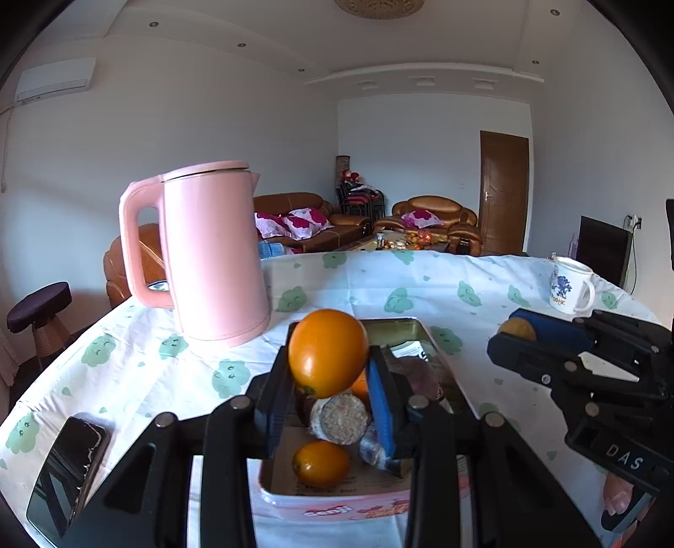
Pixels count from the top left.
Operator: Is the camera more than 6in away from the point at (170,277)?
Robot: Yes.
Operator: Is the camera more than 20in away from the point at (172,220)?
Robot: No.
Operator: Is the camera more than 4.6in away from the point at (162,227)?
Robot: Yes.
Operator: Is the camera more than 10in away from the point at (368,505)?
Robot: No.
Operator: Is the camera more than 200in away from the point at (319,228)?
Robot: No.
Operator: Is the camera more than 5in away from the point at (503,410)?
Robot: Yes.
